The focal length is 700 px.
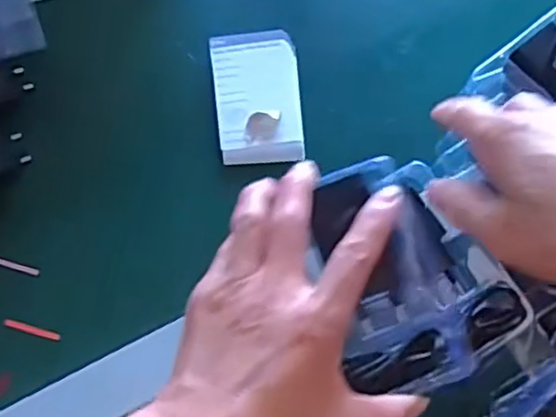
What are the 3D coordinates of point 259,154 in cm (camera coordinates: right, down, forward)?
(-1.4, -4.0, 51.9)

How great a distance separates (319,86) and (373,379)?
0.265 m

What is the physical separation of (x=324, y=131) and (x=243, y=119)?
0.064 m

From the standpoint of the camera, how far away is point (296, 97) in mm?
541

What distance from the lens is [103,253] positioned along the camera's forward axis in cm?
50.2

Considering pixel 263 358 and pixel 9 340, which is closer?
pixel 263 358

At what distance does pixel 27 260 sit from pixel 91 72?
16.3 cm

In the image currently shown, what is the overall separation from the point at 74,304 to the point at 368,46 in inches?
12.00

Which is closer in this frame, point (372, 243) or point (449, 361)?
point (372, 243)

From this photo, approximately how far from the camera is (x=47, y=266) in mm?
495

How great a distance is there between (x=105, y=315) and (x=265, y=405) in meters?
0.211

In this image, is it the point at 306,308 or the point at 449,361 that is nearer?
the point at 306,308

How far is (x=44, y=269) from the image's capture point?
0.493m

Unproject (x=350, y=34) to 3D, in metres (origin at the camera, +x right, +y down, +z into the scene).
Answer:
(0.060, -0.146, 0.573)

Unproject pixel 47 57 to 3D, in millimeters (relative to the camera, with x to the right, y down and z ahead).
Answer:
(-187, -123, 556)

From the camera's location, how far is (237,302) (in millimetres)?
329

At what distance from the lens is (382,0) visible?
23.12 inches

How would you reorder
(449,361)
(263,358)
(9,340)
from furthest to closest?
(9,340), (449,361), (263,358)

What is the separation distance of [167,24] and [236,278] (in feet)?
1.028

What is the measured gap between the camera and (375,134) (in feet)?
1.755

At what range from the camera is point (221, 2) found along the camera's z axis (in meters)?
0.583

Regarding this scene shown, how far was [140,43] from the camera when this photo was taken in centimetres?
57.0

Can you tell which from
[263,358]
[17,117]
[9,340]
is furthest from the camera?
[17,117]
